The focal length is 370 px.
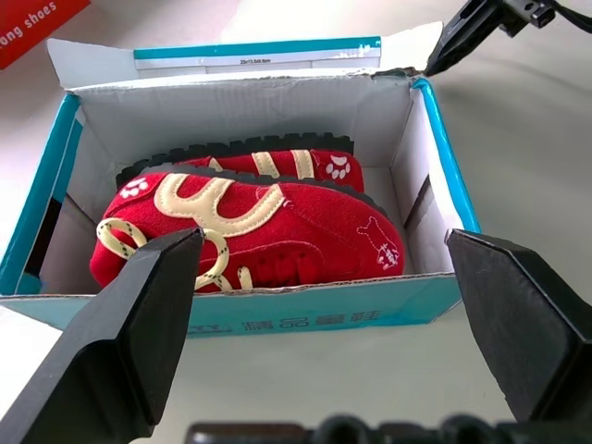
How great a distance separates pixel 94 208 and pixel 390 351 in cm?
20.4

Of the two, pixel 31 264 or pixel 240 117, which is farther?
pixel 240 117

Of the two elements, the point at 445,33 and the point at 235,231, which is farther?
the point at 445,33

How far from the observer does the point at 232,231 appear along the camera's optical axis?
0.173 metres

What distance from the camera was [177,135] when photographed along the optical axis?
0.808 feet

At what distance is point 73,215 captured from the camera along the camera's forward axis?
209mm

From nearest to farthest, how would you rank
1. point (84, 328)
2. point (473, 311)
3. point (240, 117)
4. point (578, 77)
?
point (84, 328) < point (473, 311) < point (240, 117) < point (578, 77)

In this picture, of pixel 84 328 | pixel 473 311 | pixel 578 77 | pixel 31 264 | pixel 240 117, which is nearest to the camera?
pixel 84 328

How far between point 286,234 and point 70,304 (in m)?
0.100

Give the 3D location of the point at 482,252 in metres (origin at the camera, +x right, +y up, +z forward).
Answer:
(0.045, -0.007, 0.086)

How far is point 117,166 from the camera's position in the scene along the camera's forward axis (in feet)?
0.841

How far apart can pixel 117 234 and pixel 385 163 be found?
18.8 cm

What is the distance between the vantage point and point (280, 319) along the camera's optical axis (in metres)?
0.196

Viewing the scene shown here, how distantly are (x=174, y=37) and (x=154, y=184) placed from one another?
26.4 centimetres

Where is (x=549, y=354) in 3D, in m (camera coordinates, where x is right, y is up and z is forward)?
(0.045, -0.023, 0.064)

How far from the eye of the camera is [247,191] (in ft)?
0.603

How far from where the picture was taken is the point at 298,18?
387 mm

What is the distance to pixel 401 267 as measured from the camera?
0.620ft

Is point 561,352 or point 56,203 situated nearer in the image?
point 561,352

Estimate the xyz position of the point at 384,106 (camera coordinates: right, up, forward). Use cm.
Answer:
(5.7, 7.4, 23.0)

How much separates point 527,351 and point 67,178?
22.6 centimetres

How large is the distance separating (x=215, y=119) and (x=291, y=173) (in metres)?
0.070

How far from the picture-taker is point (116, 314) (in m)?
0.063
